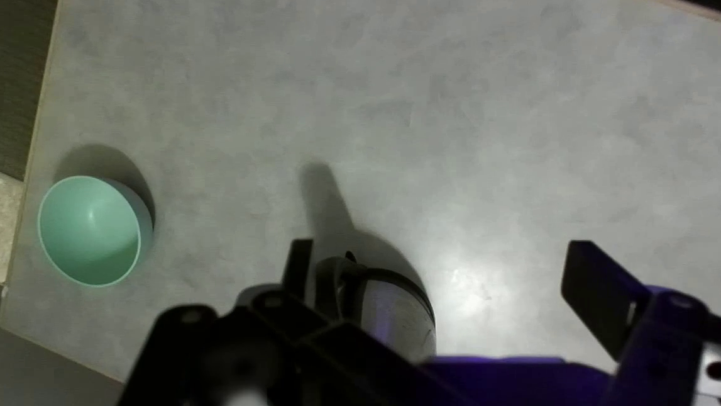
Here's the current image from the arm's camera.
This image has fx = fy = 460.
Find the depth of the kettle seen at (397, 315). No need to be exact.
51 cm
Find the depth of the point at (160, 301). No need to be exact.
68 cm
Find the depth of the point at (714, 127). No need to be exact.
53 cm
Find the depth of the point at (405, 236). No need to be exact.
60 cm
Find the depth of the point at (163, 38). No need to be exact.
61 cm
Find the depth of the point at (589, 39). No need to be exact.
53 cm
